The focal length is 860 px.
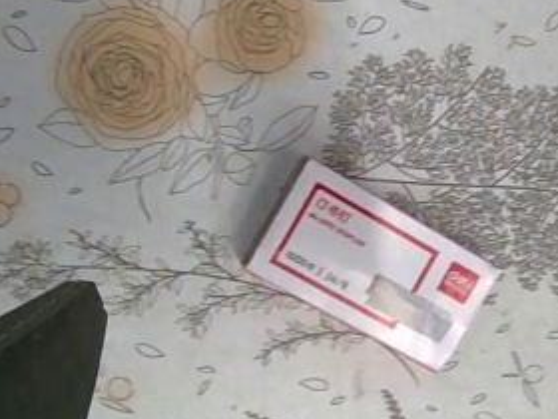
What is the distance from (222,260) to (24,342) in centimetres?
14.4

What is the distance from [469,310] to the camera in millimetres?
255

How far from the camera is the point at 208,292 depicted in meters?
0.262

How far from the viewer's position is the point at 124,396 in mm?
263

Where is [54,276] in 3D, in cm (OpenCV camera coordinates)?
(-6.4, 1.9, 25.6)

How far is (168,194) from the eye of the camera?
0.257 meters

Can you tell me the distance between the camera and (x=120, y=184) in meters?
0.255

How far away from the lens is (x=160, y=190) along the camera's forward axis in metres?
0.257

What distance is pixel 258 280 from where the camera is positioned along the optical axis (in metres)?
0.263

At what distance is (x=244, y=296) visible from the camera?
0.864 ft

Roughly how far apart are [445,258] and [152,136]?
0.306 ft

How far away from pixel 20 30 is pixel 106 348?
0.309 feet

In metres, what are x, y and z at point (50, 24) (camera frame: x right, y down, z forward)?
(-0.064, -0.052, 0.247)

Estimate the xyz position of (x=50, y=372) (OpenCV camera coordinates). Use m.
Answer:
(-0.032, 0.023, 0.127)

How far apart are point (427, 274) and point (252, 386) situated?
6.4cm

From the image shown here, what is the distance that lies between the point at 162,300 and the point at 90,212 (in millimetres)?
33

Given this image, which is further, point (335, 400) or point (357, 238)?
point (335, 400)

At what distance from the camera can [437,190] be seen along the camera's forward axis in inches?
10.48

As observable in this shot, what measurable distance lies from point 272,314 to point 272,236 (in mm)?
31
